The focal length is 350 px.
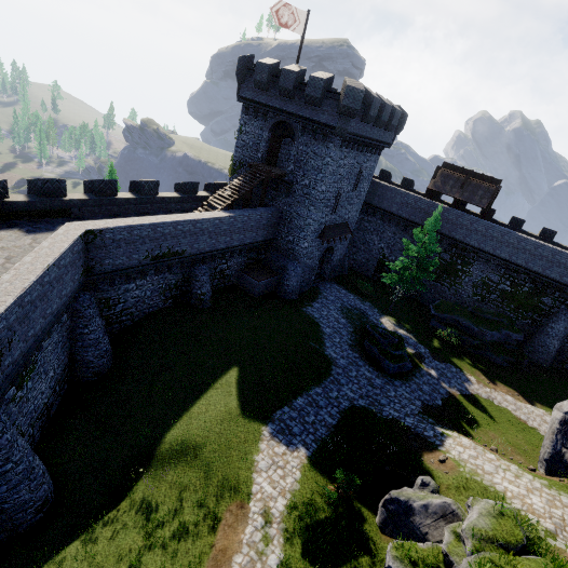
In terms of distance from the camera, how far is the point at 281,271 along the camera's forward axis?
3120 cm

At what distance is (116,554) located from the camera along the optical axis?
42.4 ft

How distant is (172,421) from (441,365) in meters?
20.8

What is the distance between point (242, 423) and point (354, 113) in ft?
71.5

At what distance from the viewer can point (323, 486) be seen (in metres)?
15.2

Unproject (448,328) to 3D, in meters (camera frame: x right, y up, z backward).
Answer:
(15.08, -4.09, -30.83)

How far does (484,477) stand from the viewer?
14654 mm

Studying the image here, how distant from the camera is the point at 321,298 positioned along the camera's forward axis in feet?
107

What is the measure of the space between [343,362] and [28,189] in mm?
21620

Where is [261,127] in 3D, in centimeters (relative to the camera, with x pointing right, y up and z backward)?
(-179, 1312, -2978)

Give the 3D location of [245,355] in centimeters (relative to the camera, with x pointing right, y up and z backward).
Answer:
(-246, -470, -2249)

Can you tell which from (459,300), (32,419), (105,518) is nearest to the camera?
(105,518)

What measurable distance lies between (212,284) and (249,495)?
1686cm

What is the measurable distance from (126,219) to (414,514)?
2004 centimetres

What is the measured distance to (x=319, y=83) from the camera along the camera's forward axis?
25023 mm

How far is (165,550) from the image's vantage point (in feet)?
42.5

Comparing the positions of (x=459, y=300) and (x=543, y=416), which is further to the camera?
(x=459, y=300)

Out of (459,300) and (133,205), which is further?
(459,300)

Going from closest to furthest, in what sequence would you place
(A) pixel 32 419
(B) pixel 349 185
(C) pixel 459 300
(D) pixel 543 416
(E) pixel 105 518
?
(E) pixel 105 518 → (A) pixel 32 419 → (D) pixel 543 416 → (B) pixel 349 185 → (C) pixel 459 300

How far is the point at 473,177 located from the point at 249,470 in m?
34.5

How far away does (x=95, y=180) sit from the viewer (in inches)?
837

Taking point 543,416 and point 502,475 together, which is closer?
point 502,475

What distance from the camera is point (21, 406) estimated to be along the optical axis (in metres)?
14.4
